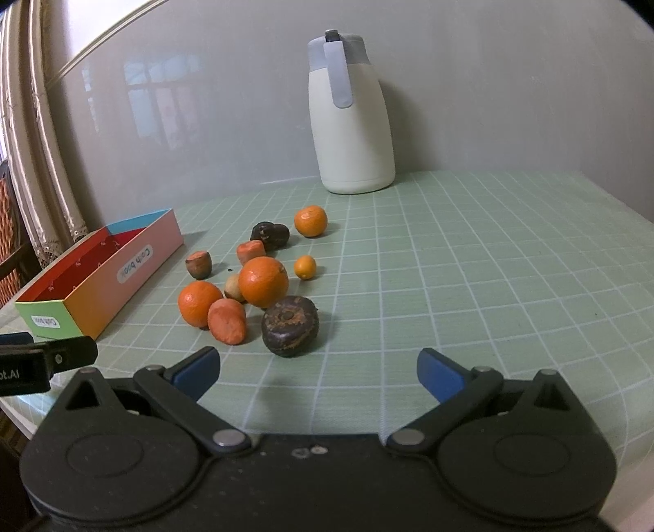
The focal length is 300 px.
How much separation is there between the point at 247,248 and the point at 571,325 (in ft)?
0.993

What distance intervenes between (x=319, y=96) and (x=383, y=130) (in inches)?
4.31

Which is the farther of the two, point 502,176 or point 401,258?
point 502,176

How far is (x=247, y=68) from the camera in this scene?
0.482 meters

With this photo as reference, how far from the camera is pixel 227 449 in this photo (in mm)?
52

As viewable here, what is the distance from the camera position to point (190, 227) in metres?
0.488

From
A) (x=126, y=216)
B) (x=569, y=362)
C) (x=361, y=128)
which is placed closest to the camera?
(x=569, y=362)

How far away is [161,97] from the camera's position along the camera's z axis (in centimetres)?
53.1

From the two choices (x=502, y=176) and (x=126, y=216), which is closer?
(x=502, y=176)

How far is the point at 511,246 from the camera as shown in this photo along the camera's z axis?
259 millimetres

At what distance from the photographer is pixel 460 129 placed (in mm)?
477

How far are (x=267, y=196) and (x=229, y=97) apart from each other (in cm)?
23.2

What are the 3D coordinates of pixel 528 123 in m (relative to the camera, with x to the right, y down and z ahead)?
(0.410, -0.304, 0.432)

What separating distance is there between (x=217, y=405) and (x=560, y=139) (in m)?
0.711

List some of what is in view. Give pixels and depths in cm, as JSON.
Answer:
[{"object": "larger orange", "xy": [264, 282], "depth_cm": 23.0}, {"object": "small mandarin", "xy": [310, 221], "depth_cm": 33.7}, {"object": "kumquat-sized orange fruit", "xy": [305, 267], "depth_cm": 27.0}, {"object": "small pale fruit", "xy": [234, 287], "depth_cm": 25.3}]

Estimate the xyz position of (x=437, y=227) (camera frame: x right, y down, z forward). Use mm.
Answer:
(133, -58, 321)

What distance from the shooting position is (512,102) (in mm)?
421

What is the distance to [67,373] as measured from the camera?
0.687ft
